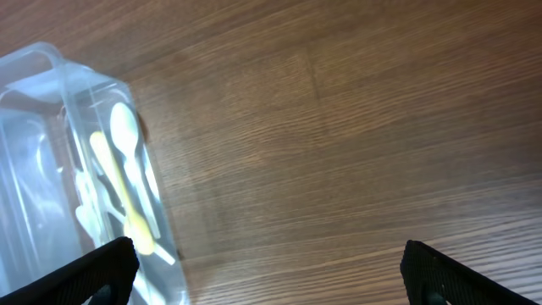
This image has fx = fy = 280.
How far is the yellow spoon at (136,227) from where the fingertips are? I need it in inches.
Something like 10.8in.
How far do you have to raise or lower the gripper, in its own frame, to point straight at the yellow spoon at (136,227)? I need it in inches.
You'd move 5.5in down.
